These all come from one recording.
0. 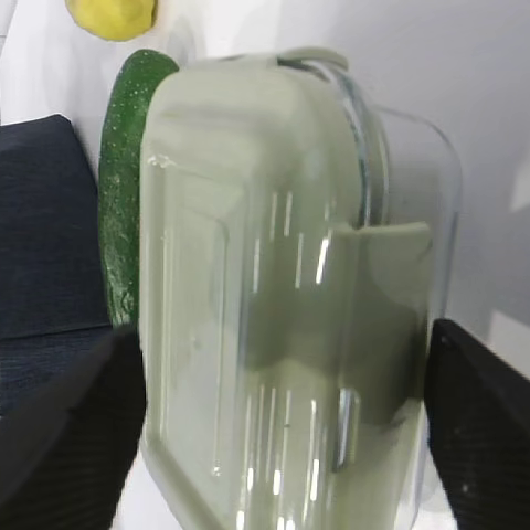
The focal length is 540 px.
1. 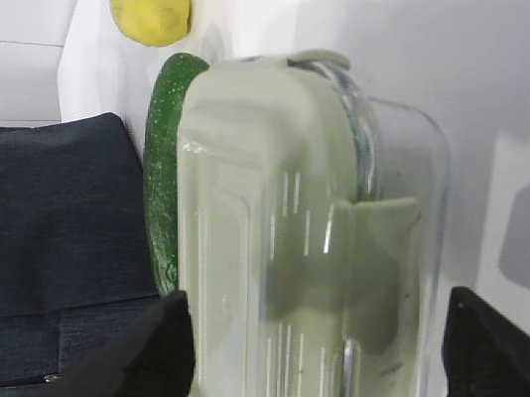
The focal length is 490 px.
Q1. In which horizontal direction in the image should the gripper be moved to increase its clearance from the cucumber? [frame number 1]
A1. right

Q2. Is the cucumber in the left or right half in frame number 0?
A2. left

